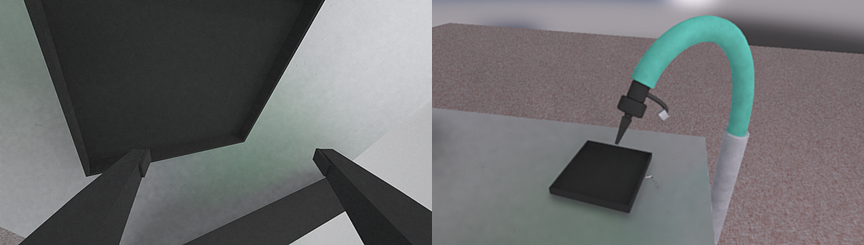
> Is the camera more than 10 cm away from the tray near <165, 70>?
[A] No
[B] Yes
B
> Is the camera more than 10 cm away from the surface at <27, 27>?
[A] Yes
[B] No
A
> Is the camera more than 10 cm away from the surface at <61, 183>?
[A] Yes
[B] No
A
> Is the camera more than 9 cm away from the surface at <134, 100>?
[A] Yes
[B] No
A
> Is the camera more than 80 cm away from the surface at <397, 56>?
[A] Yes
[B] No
B
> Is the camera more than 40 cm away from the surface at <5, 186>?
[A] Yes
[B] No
B
